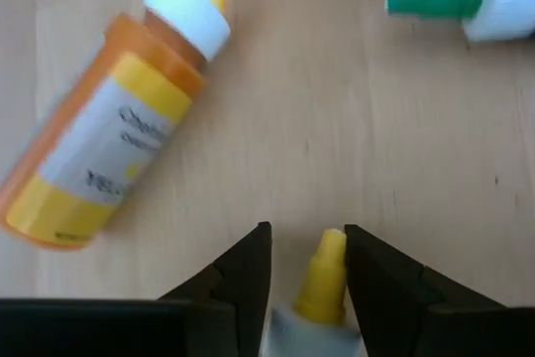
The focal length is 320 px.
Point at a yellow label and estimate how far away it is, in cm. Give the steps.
Position in the image: (105, 139)
Opposite edges: (39, 239), (161, 74)
Size in the image = √((161 − 39)² + (239 − 74)²) = 205 px
Actual size ≈ 6.4 cm
Depth = focal length × actual size ÷ size in the image = 320 × 6.4 ÷ 205 = 10.0 cm
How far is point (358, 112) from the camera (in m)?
0.115
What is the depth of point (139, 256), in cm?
12.5
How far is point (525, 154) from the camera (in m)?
0.104
